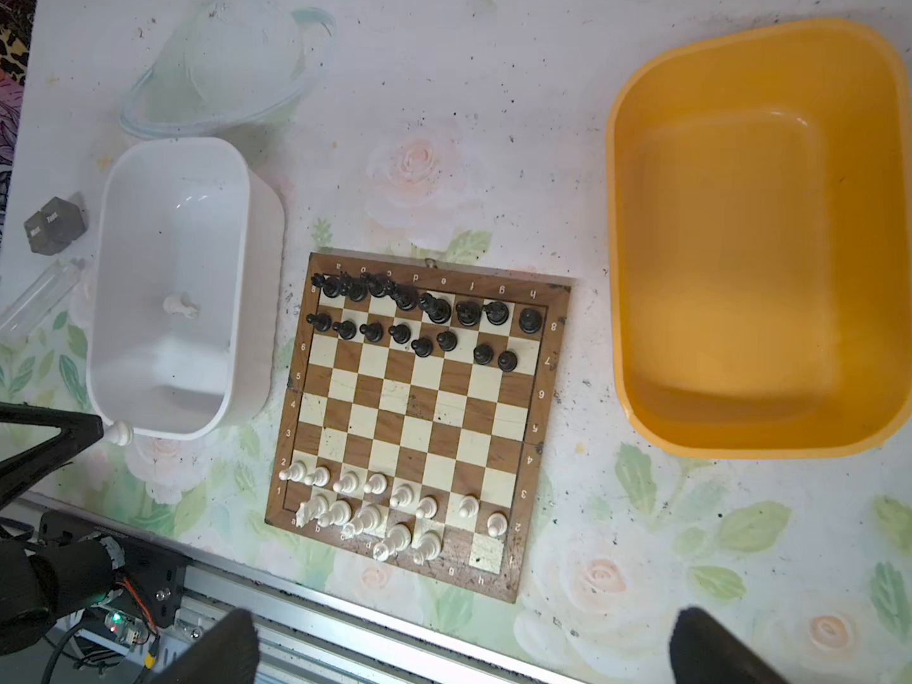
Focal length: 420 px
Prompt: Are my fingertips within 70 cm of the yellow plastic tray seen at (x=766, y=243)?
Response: Yes

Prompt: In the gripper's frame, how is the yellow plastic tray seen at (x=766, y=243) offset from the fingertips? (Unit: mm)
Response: Move 225 mm to the right, 36 mm up and 260 mm forward.

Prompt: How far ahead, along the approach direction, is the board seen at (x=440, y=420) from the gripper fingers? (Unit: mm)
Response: About 247 mm, forward only.

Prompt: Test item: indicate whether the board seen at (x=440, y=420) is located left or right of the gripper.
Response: Left, that's it.

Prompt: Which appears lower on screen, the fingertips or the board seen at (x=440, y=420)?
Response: The fingertips are lower in the picture.

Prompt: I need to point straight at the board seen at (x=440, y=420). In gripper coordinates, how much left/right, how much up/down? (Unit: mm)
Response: Aligning the claw with the board seen at (x=440, y=420) in the gripper frame takes 17 mm to the left and 96 mm down.

